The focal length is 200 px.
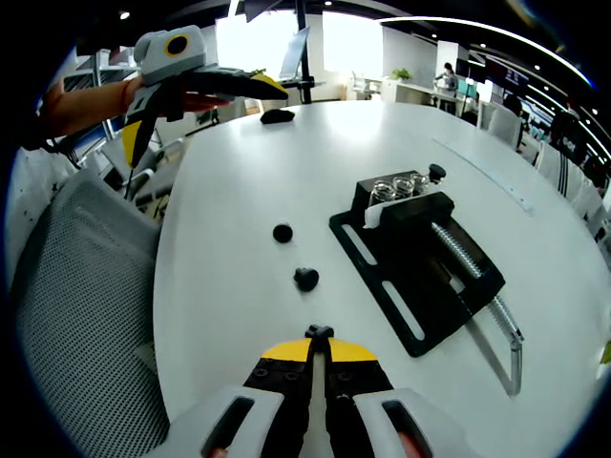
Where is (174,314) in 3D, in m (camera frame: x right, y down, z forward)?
(-0.126, 0.063, 0.143)

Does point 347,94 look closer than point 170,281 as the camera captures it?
No

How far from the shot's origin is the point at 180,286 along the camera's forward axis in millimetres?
162

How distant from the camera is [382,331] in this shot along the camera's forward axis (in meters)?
0.132

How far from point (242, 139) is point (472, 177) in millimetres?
491

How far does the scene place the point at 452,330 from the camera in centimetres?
11.1

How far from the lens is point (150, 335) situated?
0.143 metres

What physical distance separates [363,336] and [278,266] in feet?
0.300

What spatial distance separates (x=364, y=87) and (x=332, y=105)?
4.037m

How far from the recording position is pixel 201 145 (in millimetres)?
421

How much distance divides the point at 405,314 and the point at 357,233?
8.9 cm

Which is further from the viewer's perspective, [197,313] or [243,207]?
[243,207]

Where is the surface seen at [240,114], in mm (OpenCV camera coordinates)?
(-881, -1545, 1937)

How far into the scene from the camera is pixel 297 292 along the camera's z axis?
15.7cm

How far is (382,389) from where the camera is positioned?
0.060 m

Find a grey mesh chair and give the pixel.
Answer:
(87, 316)

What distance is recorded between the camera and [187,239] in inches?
7.98

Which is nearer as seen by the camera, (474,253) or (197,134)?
(474,253)

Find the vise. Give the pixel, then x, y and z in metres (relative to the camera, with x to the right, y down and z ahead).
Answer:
(420, 252), at (0.088, 0.006, 0.152)
